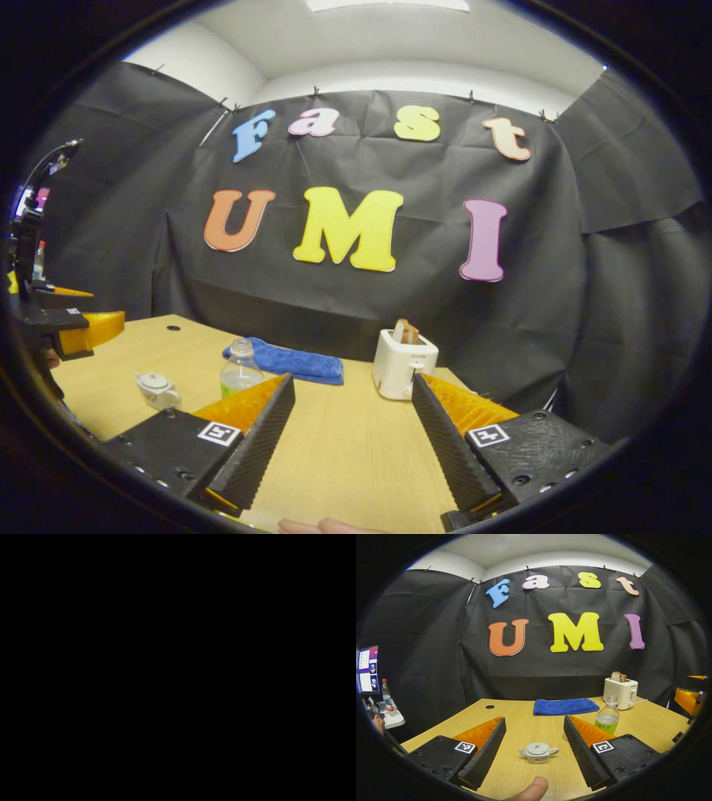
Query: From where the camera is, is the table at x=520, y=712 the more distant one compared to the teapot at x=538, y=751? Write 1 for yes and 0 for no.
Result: 1
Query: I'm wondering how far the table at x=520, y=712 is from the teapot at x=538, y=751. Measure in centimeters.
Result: It comes to 36.9 cm.
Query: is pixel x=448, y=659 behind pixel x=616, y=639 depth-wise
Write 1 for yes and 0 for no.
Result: 1
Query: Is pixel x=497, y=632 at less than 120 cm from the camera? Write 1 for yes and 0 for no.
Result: 1
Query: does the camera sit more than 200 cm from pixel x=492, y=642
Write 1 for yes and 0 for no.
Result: 0
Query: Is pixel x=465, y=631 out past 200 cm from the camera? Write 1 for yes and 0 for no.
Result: 0
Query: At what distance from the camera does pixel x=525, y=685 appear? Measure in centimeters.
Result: 74.8 cm, roughly.
